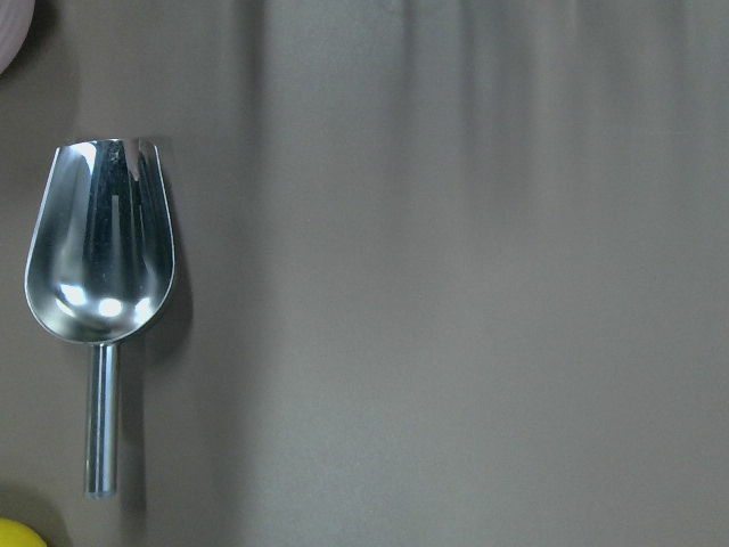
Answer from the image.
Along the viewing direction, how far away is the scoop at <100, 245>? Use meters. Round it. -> 0.36m.
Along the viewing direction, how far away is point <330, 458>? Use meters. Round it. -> 0.38m.
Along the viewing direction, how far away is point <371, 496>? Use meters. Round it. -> 0.38m.
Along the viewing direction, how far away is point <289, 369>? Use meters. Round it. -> 0.38m.
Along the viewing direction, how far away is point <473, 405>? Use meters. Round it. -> 0.39m.
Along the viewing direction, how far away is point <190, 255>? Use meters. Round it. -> 0.38m.
